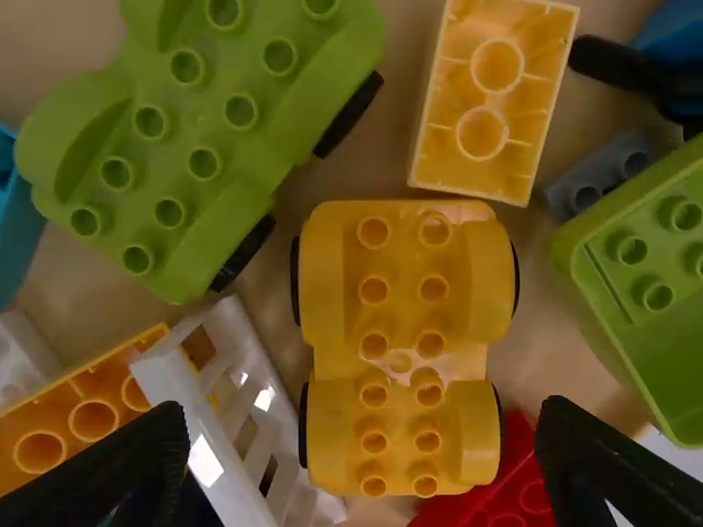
Question: How do I reposition the tool tip sideways and up or down so it's aimed at the red block at (506, 489)?
Answer: Roughly 4.7 cm to the right and 5.4 cm down.

Question: How far left or right should I steer the arm to line up with the yellow block at (494, 99)?
Answer: Roughly 3.5 cm to the right.

Question: how should the end effector move to reach the orange block at (82, 423), relative to itself
Answer: The fingertips need to go 8.3 cm to the left, 2.4 cm down and 2.3 cm forward.

Question: find the forward offset of the red block at (506, 489) from the fingertips along the approach axis
Answer: 2.3 cm along the approach axis.

Question: How far away along the pointing direction is the yellow block at (494, 99) from the gripper fingertips?
Answer: Looks like 5.0 cm.

